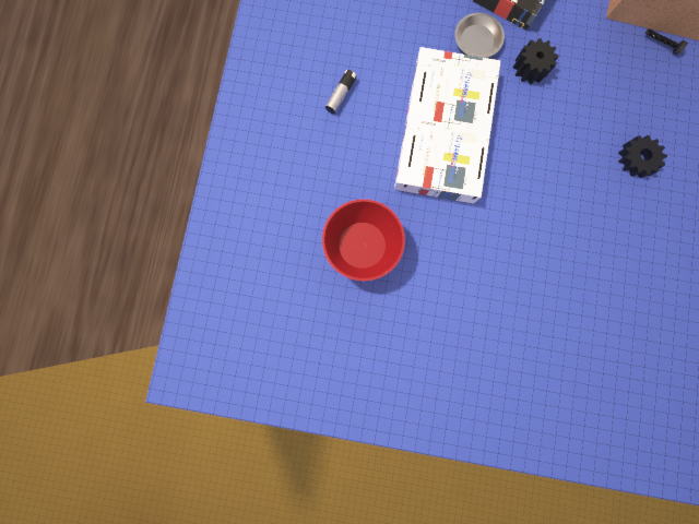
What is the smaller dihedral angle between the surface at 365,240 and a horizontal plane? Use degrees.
0
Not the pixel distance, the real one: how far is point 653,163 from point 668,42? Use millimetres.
152
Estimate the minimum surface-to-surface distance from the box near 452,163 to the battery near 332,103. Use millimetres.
65
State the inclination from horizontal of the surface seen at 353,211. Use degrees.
69
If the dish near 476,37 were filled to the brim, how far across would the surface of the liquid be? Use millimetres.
52
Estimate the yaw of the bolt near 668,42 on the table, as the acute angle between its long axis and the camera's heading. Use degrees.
60
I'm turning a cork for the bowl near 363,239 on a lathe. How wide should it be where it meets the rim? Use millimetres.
78
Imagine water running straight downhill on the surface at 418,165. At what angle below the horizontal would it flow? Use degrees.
0
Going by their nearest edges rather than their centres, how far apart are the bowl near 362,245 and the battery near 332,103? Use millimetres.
119
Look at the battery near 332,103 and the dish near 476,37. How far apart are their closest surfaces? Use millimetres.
123
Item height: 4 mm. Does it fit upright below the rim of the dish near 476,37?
Yes
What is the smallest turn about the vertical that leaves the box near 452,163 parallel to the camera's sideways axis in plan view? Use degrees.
80
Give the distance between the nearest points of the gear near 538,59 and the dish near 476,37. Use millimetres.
21
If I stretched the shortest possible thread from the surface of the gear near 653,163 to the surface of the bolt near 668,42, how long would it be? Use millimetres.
113
